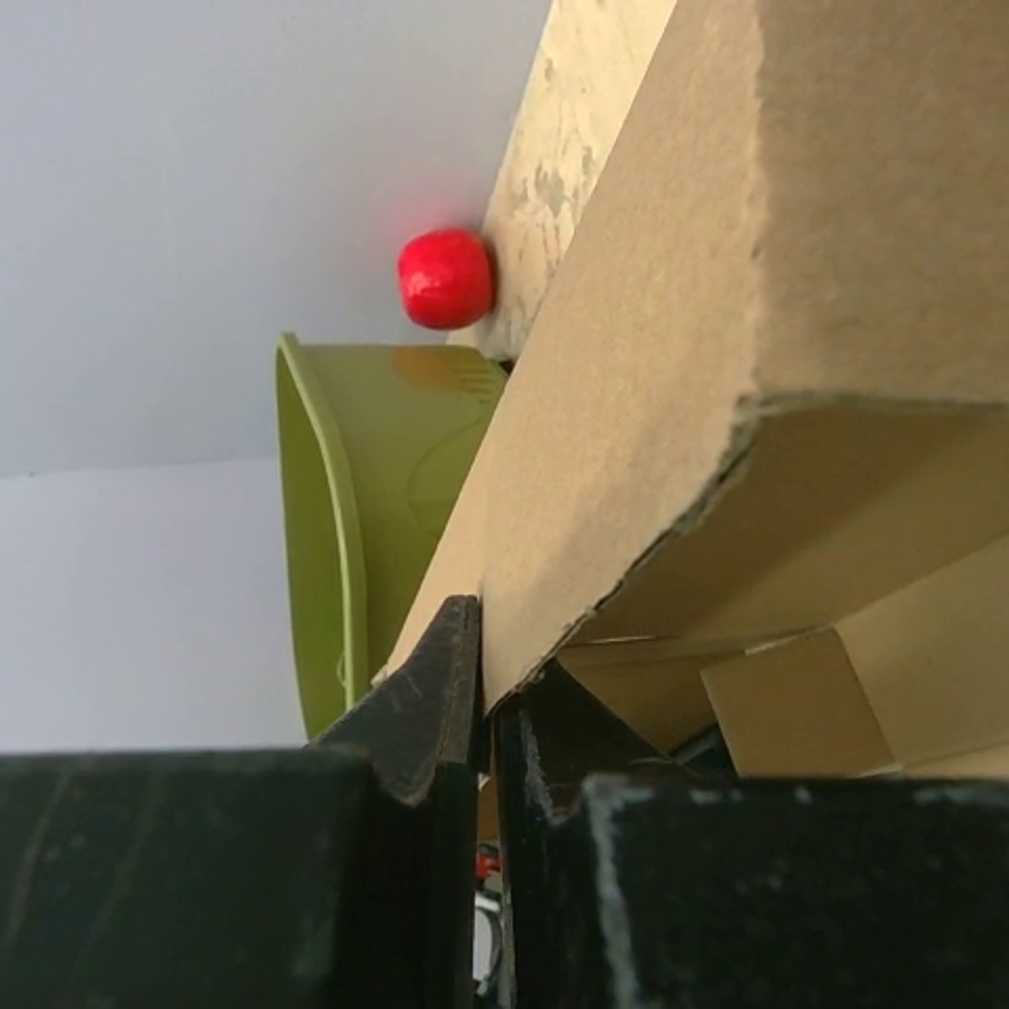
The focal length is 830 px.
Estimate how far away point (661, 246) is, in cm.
7.4
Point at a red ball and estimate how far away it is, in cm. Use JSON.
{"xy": [444, 268], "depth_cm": 60.5}
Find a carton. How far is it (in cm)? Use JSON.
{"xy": [818, 324], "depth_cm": 5.0}
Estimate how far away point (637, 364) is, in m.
0.075
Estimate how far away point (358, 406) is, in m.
0.484
